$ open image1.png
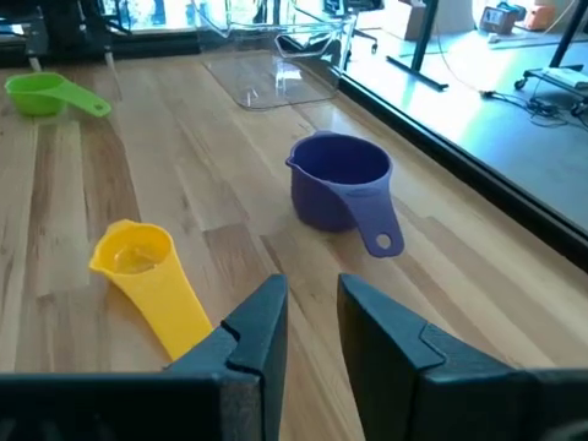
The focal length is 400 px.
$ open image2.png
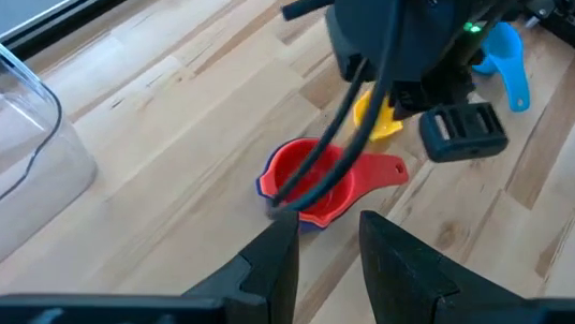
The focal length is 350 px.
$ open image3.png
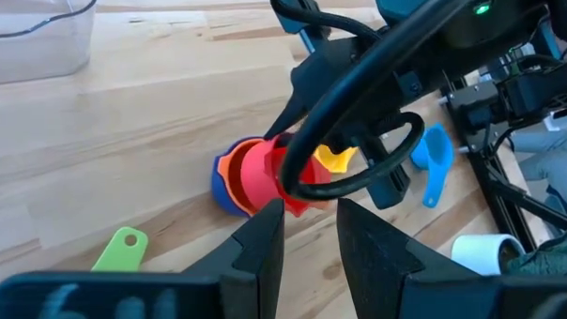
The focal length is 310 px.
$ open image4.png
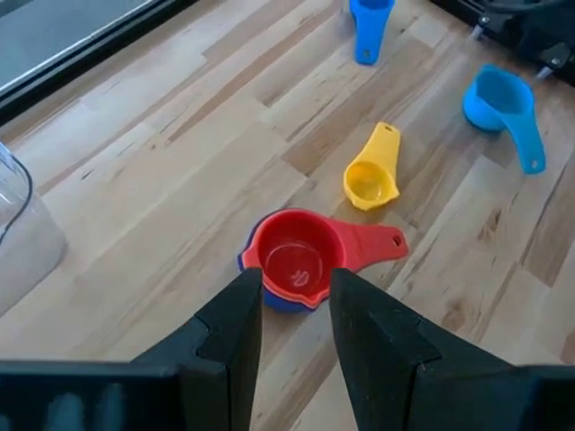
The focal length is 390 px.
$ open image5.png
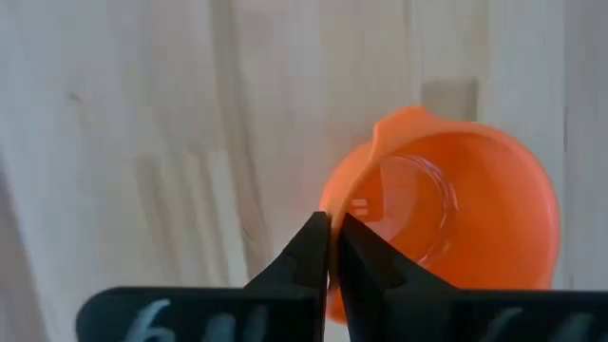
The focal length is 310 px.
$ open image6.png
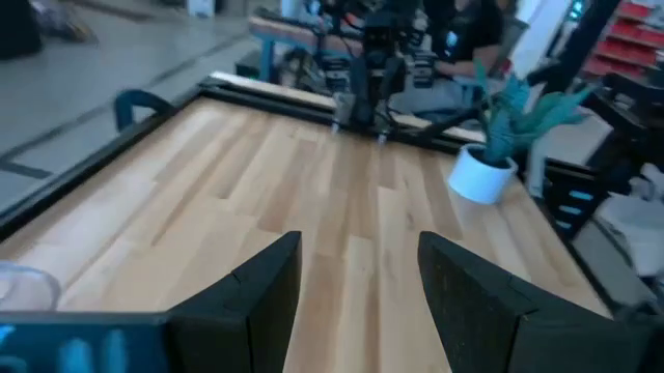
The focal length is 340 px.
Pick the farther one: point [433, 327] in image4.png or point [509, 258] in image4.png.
Point [509, 258] in image4.png
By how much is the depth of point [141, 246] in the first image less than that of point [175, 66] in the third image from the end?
16.2 cm
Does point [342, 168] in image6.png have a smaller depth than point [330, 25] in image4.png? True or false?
False
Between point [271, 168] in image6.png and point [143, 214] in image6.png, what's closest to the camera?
Point [143, 214] in image6.png
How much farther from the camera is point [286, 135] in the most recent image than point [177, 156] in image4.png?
27.8 cm
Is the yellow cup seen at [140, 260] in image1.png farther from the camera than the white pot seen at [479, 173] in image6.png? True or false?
False
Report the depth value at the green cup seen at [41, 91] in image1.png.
44.8 cm
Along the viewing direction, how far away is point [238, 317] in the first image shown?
7.6 cm
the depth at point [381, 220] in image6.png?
51.6 cm
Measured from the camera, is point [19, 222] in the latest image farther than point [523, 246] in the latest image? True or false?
False
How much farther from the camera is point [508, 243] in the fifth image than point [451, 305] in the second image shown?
6.8 cm
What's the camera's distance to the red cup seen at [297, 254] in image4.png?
31.5 cm
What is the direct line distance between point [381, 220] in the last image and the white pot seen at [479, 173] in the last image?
21.7 cm
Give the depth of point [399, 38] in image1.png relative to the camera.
358.1 cm
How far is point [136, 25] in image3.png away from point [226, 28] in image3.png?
11.1 cm
